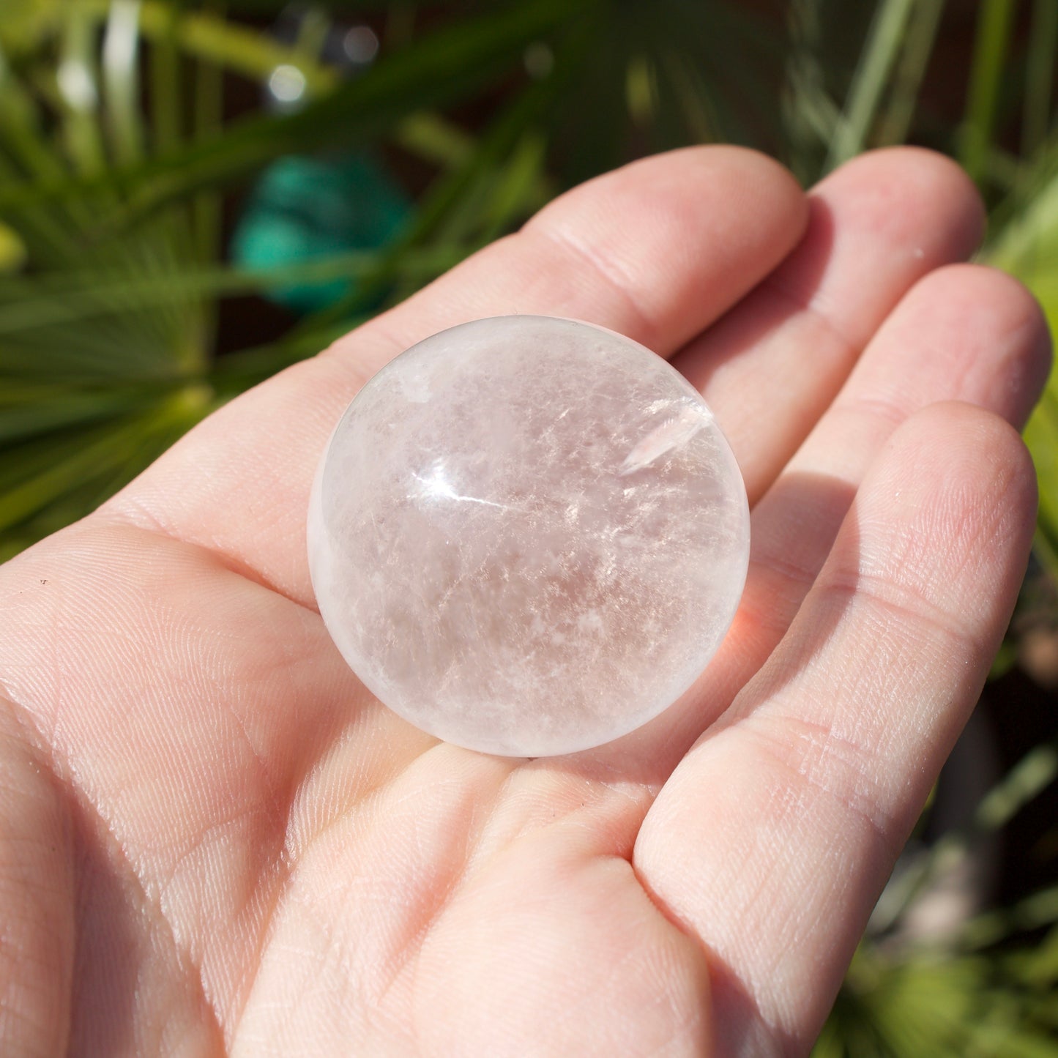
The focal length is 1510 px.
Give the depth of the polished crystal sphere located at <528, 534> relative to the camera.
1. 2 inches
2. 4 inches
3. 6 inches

3

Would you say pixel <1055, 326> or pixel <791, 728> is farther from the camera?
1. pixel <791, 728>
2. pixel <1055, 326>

2

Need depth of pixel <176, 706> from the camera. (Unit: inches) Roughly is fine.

6 inches

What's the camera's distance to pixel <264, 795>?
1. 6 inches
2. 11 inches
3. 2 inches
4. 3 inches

1

